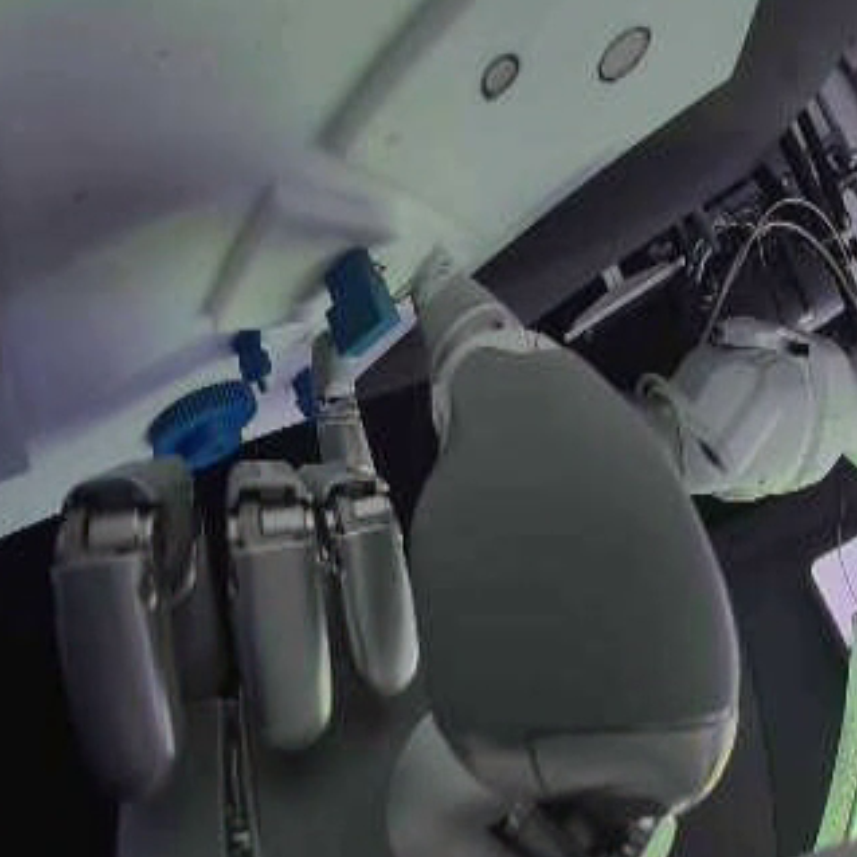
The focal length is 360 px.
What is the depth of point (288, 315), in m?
0.136
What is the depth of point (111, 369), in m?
0.101
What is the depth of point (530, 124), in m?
0.106
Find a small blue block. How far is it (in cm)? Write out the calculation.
Pixel: (364, 307)
Endpoints: (337, 262), (373, 343)
Apparent size = √((373 − 337)² + (343 − 262)²) = 89 px
Physical size ≈ 3.0 cm
Depth = focal length × physical size / apparent size = 360 × 3.0 / 89 = 12.1 cm
